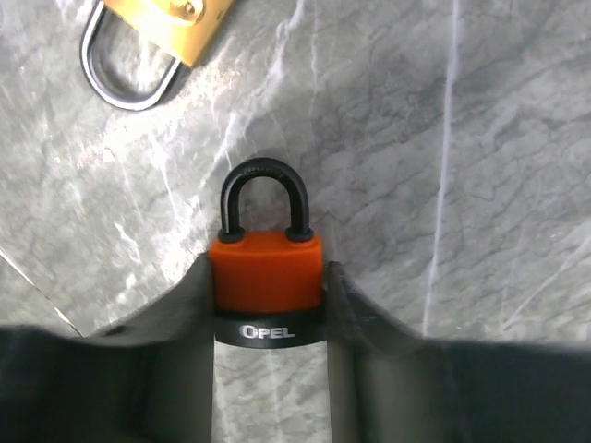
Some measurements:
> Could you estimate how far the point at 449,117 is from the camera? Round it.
~0.13 m
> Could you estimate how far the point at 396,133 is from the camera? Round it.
~0.13 m
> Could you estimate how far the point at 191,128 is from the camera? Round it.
~0.13 m
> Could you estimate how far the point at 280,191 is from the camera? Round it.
~0.14 m
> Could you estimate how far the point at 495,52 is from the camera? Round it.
~0.12 m
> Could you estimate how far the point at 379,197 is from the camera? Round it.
~0.14 m
